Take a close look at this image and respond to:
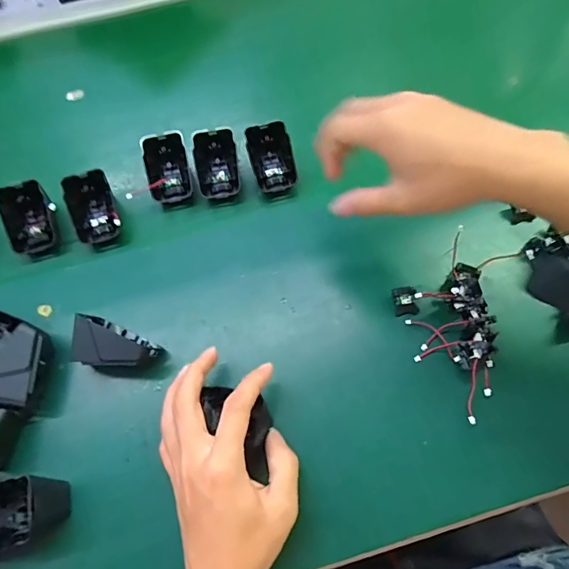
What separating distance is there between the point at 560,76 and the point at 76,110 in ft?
3.296

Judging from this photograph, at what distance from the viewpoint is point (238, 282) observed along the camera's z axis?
390mm

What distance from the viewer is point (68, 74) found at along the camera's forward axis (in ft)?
2.481

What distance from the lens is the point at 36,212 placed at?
0.421 metres

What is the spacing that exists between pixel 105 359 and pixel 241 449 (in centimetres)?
13.6

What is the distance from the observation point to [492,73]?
92.9 cm

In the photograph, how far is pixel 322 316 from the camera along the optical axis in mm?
370

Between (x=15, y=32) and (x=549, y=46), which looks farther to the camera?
(x=549, y=46)

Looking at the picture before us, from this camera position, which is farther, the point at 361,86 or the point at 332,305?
the point at 361,86

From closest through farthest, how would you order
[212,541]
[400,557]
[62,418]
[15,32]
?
[212,541] < [62,418] < [400,557] < [15,32]

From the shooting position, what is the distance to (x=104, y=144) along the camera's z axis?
874mm

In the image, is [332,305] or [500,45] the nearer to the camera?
[332,305]

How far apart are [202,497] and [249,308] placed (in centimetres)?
16.1

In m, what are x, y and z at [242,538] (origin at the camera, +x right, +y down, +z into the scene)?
(-0.026, 0.158, 0.259)

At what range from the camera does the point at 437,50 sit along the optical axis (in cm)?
93.9

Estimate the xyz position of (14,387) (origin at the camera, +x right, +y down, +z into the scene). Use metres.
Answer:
(-0.208, 0.079, 0.320)

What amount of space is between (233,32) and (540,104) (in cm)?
71.1

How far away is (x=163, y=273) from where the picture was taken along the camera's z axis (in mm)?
403

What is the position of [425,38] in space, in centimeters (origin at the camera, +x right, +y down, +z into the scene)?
(31.5, -55.0, 92.8)

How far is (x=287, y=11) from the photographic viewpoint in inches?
35.62

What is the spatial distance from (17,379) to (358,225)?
330 mm

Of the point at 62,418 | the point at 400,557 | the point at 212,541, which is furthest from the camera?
the point at 400,557

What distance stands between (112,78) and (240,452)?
817 millimetres
